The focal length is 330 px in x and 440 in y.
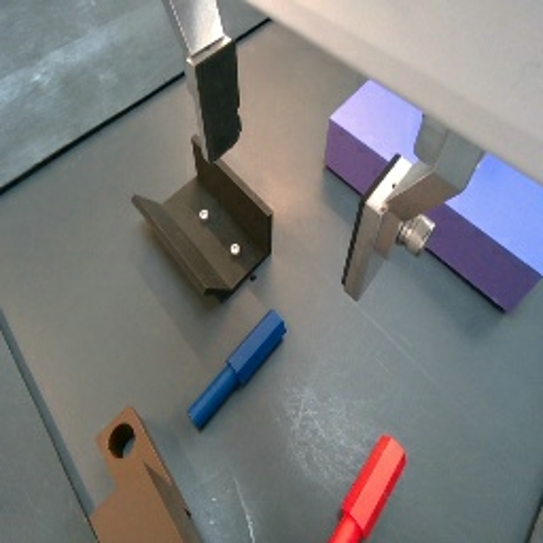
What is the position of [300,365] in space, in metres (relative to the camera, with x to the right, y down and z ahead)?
(0.032, 0.065, 0.301)

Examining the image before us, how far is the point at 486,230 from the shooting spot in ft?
0.983

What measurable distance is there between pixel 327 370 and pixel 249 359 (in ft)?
0.240

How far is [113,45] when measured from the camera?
439 mm

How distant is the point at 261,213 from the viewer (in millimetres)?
318

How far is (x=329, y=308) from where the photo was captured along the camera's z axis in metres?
0.326

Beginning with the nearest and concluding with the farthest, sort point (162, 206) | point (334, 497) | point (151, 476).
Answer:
point (151, 476) → point (334, 497) → point (162, 206)

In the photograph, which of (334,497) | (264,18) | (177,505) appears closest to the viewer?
(177,505)

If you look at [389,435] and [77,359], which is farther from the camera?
[77,359]

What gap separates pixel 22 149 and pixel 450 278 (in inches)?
19.73

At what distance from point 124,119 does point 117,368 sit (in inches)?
10.73

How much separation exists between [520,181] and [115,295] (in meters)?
0.414

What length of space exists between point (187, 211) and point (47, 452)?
212mm

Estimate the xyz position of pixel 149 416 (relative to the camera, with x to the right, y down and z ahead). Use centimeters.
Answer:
(-9.9, 9.3, 28.0)

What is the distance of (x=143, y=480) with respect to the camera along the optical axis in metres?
0.168

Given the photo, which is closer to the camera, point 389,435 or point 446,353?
point 389,435

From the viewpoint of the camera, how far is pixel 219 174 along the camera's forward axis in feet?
1.143

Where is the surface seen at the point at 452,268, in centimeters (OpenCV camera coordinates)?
(19.5, -0.2, 34.2)

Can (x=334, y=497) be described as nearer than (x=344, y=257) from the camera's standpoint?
Yes

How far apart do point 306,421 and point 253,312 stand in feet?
0.298

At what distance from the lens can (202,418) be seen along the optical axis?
10.50 inches

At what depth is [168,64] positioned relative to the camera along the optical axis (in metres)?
0.475

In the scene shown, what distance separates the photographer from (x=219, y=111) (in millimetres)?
153
